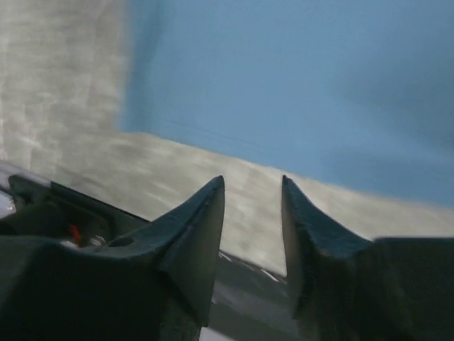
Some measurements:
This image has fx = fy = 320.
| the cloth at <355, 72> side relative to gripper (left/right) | Right. |
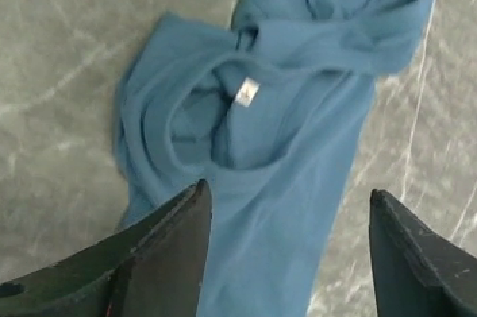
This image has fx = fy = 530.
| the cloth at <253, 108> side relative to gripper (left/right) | Left. |
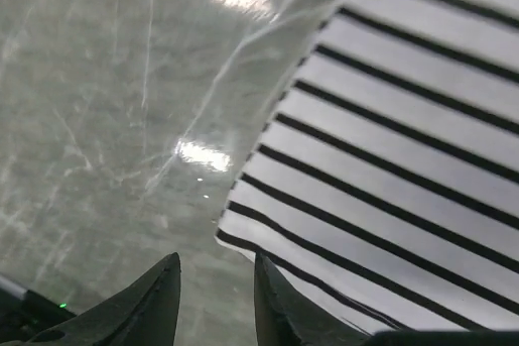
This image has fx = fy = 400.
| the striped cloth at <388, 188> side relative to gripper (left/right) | Right. |
